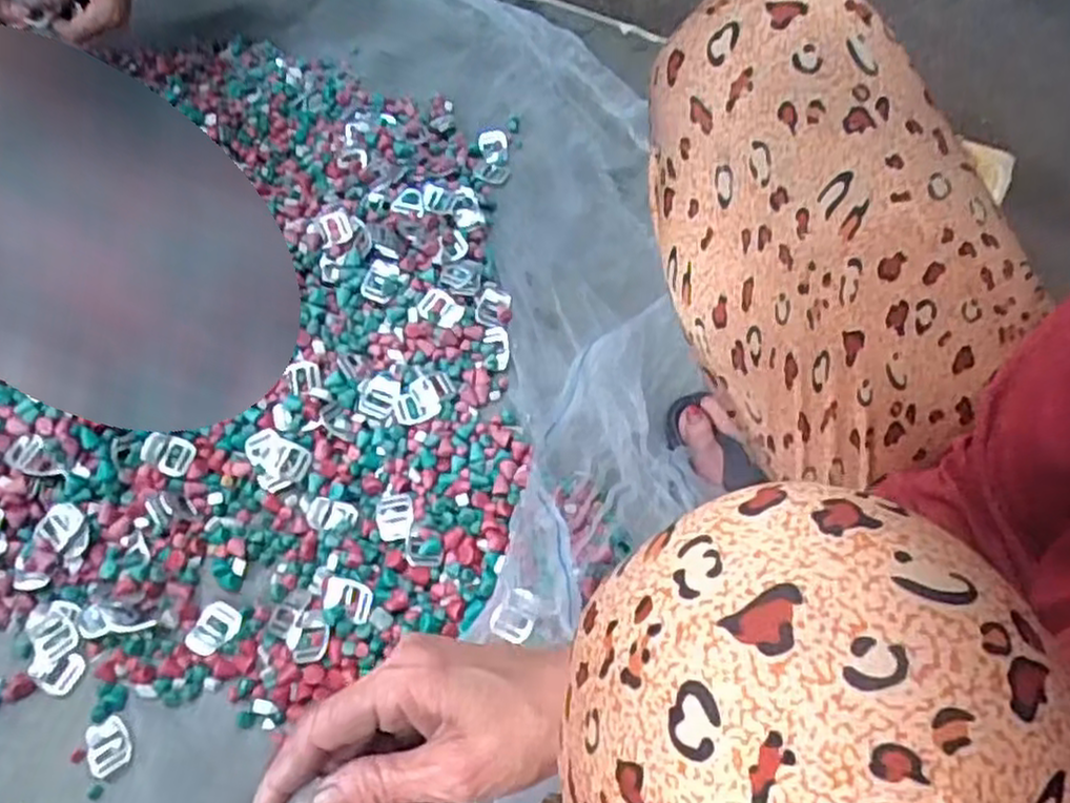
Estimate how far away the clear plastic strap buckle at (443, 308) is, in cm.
72.0
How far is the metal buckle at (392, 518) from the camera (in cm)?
63.2
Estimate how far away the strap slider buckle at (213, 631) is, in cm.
59.3
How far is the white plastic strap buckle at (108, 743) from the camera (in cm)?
55.0
